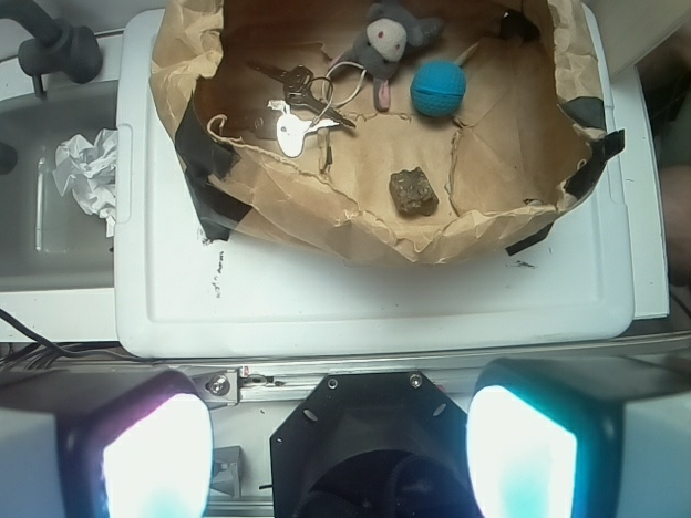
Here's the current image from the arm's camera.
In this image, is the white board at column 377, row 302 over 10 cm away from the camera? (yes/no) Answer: yes
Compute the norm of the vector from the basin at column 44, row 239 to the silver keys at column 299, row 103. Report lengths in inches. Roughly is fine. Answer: About 10 in.
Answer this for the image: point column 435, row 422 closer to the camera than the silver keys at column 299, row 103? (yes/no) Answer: yes
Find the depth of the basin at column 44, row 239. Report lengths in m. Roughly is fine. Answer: Depth: 0.31 m.
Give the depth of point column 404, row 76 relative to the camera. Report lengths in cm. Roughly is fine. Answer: I'd estimate 29 cm.
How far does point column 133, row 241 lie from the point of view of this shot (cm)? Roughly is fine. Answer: Approximately 28 cm.
